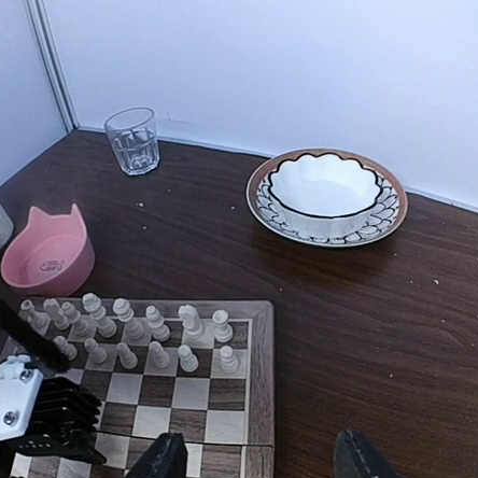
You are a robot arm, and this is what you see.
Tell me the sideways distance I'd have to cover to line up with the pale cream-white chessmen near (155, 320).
89 mm to the left.
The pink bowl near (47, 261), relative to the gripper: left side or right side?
Left.
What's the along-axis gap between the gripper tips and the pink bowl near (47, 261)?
329 mm.
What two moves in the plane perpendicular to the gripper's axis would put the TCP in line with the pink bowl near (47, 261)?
277 mm to the left; 93 mm down.
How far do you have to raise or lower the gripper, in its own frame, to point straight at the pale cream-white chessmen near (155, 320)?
88 mm down.
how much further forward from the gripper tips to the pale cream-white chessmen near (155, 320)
196 mm.
